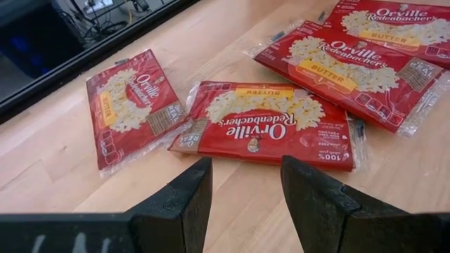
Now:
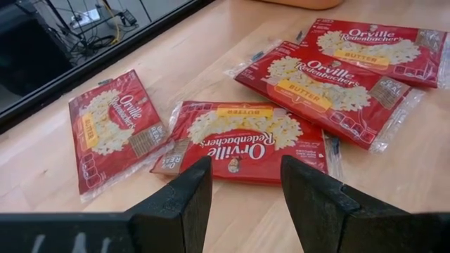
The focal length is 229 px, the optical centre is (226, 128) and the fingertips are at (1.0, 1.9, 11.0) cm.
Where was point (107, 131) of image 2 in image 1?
[124, 109]
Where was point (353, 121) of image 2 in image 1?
[379, 103]
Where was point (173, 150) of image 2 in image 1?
[191, 129]
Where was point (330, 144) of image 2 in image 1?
[354, 126]
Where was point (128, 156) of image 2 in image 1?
[145, 134]
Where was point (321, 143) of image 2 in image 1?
[345, 124]
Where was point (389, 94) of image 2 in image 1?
[420, 76]
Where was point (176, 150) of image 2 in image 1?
[194, 128]
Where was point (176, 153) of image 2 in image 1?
[194, 132]
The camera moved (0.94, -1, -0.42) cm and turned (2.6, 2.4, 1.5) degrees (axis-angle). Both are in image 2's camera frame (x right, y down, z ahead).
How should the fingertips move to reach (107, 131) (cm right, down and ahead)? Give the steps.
In image 1: (124, 109)
Lens distortion: small
Corrected for the turn = (124, 109) rotated by (-2.6, -2.4, -1.5) degrees = (112, 122)
Disparity in y = 122 - 131 = -9 px, too small to triangulate
Depth by eye ≈ 26.4 cm
Right of the camera ≈ -13.9 cm
Down from the camera ≈ 0.3 cm
From the fingertips = (right, down, depth) - fingertips = (-13.9, 0.3, 26.4) - (1.0, 1.9, 11.0) = (-14.9, -1.6, 15.4) cm
Between the fingers? no
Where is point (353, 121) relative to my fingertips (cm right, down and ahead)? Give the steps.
In image 1: (379, 103)
Lens distortion: small, but the parallax is too slight for a reliable depth
Depth by eye ≈ 21.3 cm
Right of the camera = (x - centre x) * depth / focal length = (353 - 226) * 21.3 / 229 = 11.8 cm
Down from the camera = (y - centre y) * depth / focal length = (121 - 128) * 21.3 / 229 = -0.7 cm
From the fingertips = (right, down, depth) - fingertips = (11.8, -0.7, 21.3) - (1.0, 1.9, 11.0) = (10.8, -2.6, 10.3) cm
Between the fingers? no
